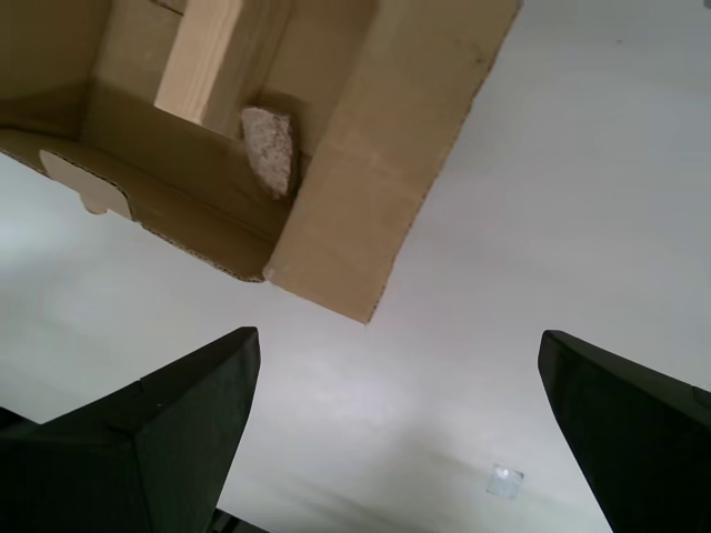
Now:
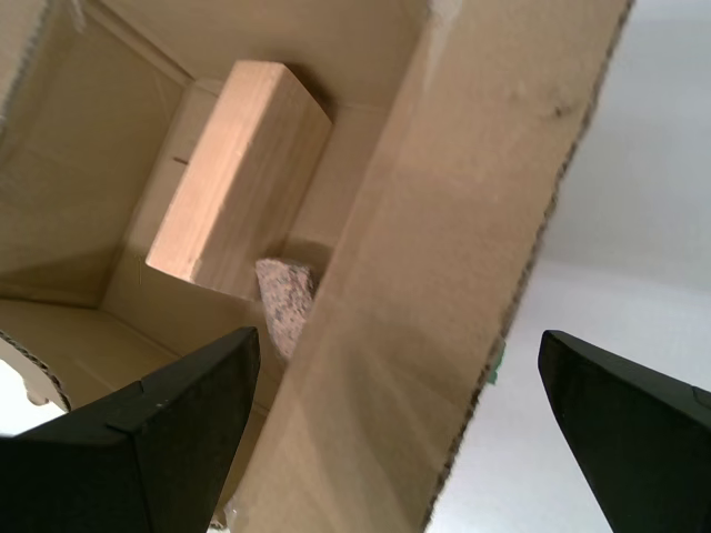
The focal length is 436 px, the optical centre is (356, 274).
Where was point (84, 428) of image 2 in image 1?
on the gripper
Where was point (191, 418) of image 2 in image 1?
on the gripper
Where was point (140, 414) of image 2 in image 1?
on the gripper
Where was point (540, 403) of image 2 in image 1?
[441, 219]
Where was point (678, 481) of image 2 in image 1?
on the gripper
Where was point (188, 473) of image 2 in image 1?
on the gripper
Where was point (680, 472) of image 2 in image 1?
on the gripper
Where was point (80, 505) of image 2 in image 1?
on the gripper
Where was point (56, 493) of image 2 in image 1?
on the gripper
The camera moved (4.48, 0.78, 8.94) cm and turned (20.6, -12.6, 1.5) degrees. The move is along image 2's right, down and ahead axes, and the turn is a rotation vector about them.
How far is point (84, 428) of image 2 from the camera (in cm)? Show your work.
Match in image 1: it moves with the camera, so can't triangulate
Estimated depth ≈ 6.0 cm
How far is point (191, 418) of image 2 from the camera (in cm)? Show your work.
Match in image 1: it moves with the camera, so can't triangulate
Estimated depth ≈ 7.4 cm
